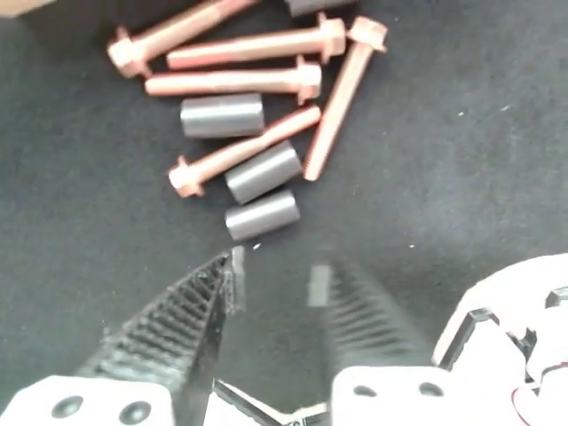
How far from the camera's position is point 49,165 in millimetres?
184

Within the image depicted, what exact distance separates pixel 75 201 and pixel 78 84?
0.174 ft

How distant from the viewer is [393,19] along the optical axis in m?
0.173

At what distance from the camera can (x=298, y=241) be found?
20.5cm

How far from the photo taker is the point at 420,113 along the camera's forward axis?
0.187 metres

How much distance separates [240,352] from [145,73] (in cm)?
15.2

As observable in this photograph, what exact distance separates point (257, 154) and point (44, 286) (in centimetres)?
12.7

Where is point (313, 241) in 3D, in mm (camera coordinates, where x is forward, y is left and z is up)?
(205, -20, -18)

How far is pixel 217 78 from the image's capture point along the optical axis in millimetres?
168

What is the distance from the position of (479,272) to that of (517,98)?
9.0 centimetres

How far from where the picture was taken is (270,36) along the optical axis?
6.53 inches

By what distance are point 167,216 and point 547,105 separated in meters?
0.188

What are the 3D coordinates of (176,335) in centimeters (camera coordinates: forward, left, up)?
(9.2, 2.2, -2.9)

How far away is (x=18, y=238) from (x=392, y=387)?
189mm

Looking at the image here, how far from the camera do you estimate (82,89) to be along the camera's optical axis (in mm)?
174

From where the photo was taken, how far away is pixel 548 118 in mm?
192

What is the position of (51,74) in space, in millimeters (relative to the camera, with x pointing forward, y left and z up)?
(172, 95, 56)

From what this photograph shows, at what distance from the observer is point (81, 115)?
178mm
